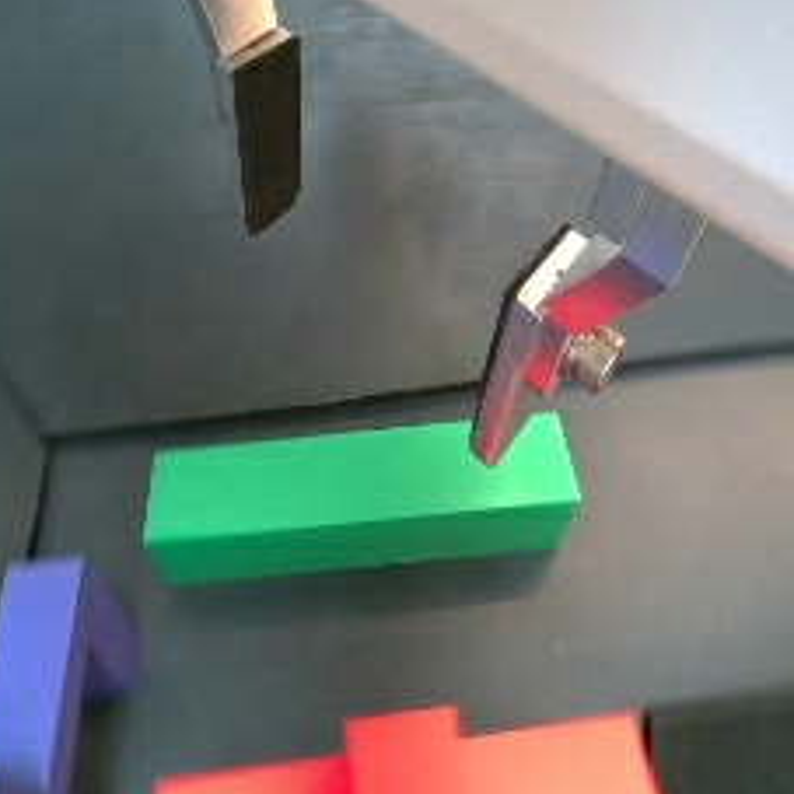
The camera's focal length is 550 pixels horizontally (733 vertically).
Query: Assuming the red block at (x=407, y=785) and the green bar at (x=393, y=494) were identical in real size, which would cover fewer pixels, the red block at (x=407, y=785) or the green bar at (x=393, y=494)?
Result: The green bar.
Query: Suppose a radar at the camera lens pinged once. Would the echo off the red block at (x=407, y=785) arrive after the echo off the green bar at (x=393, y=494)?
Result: No.
